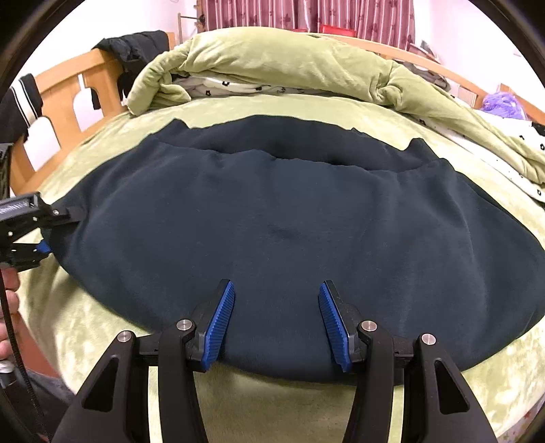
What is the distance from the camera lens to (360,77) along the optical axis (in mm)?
462

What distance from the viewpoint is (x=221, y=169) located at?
0.20 metres

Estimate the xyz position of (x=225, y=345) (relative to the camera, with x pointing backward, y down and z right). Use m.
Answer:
(-0.103, 0.063, -0.029)

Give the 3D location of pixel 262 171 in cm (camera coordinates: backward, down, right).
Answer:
(-19.8, -5.9, -1.4)

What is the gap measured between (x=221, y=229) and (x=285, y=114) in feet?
1.20

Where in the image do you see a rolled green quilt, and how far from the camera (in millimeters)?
(272, 64), 458 millimeters

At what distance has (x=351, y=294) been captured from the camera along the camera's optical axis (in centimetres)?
12.1

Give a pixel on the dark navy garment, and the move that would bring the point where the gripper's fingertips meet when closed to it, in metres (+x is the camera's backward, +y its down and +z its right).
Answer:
(272, 232), offset (-0.024, -0.037, -0.004)

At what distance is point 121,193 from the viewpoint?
0.584ft

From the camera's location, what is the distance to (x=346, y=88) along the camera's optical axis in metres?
0.48

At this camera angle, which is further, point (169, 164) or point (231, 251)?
point (169, 164)

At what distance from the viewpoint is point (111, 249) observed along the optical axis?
0.14m

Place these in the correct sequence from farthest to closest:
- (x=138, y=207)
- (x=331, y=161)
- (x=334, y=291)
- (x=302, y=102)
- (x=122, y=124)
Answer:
(x=122, y=124) → (x=302, y=102) → (x=331, y=161) → (x=138, y=207) → (x=334, y=291)

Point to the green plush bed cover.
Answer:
[85, 327]

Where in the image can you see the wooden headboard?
(68, 89)

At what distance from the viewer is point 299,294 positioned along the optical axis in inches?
4.84

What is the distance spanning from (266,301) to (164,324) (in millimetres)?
71

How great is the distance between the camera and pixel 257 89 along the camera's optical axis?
546 millimetres

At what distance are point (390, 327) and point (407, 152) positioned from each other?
0.840 ft

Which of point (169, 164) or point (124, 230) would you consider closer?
point (124, 230)

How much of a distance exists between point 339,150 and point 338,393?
0.24 meters
